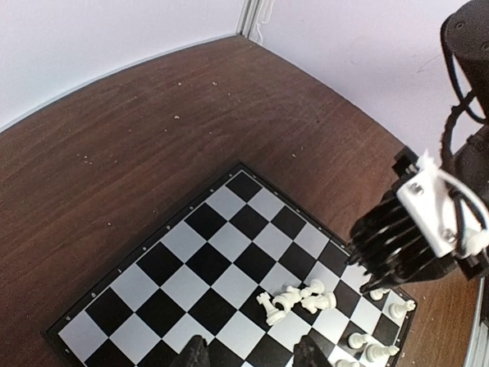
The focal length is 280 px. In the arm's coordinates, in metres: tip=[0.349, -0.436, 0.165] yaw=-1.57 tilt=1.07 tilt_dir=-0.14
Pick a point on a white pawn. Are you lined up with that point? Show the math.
White pawn: pixel (275, 315)
Where the gripper would land if lowered vertically: (209, 365)
Gap right in the picture ≈ 0.050 m
Gap up in the picture ≈ 0.042 m
Picture right, in the arm's axes = (cos(yaw), sin(yaw)) = (cos(-1.57), sin(-1.57)) = (0.001, -1.000)
Picture up, in the arm's axes = (-sin(yaw), cos(yaw)) = (1.000, 0.001)
Move = gap right * picture right + gap up * picture up = 0.050 * (0.001, -1.000) + 0.042 * (1.000, 0.001) = (0.042, -0.050) m
Goal = tip + move = (0.349, -0.436) + (0.042, -0.050) = (0.391, -0.486) m
Distance to move = sqrt(0.042^2 + (-0.050)^2) = 0.065 m
Lined up (within 0.02 m)? 0.065 >= 0.02, so no
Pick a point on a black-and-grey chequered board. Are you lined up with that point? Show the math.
Black-and-grey chequered board: pixel (242, 242)
Where the gripper would land if lowered vertically: (209, 365)
Gap right in the picture ≈ 0.023 m
Gap up in the picture ≈ 0.116 m
Picture right, in the arm's axes = (cos(yaw), sin(yaw)) = (cos(-1.57), sin(-1.57)) = (0.001, -1.000)
Picture up, in the arm's axes = (-sin(yaw), cos(yaw)) = (1.000, 0.001)
Move = gap right * picture right + gap up * picture up = 0.023 * (0.001, -1.000) + 0.116 * (1.000, 0.001) = (0.116, -0.023) m
Goal = tip + move = (0.349, -0.436) + (0.116, -0.023) = (0.465, -0.459) m
Distance to move = sqrt(0.116^2 + (-0.023)^2) = 0.118 m
Lined up (within 0.02 m)? 0.118 >= 0.02, so no
